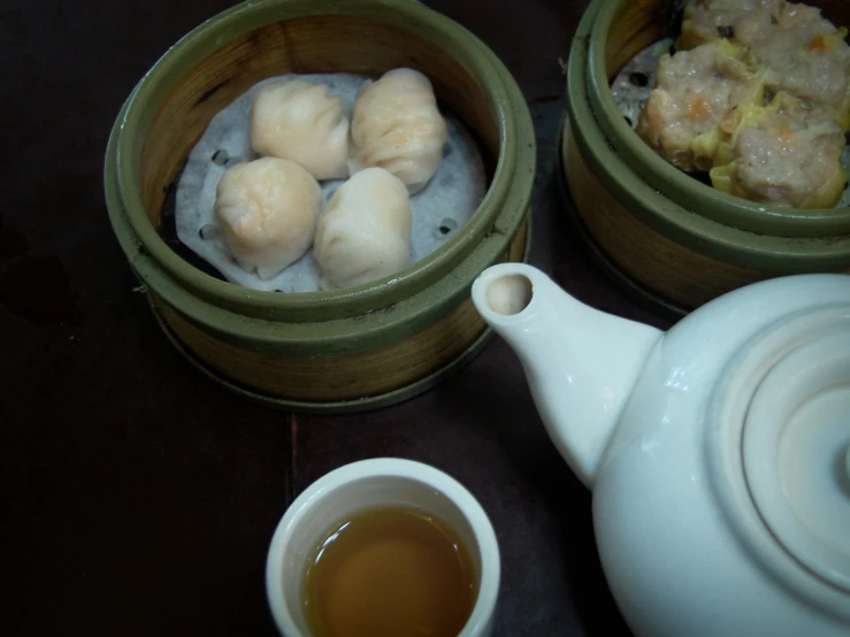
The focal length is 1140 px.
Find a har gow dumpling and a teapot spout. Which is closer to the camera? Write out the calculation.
Har gow dumpling: pixel (399, 128), depth ≈ 40.7 cm
Teapot spout: pixel (566, 358), depth ≈ 31.2 cm
Depths: 31.2 < 40.7
Closer to the camera: teapot spout
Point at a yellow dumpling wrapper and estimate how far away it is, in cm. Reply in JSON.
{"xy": [698, 104], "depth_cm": 39.2}
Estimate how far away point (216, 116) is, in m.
0.435
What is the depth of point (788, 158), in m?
0.378
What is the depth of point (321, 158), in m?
0.416
